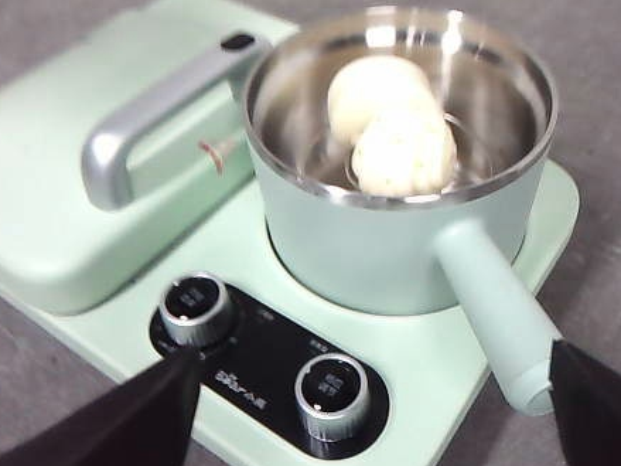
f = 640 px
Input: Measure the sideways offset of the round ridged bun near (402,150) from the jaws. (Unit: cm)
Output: right: 1.3
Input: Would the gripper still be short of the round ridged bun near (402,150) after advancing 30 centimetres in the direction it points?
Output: No.
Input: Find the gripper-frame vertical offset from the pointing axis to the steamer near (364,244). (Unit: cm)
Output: down: 4.8
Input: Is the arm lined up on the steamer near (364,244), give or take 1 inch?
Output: No.
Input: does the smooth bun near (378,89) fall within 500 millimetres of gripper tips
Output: Yes.
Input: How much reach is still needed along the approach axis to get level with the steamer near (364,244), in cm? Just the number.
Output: 16.3
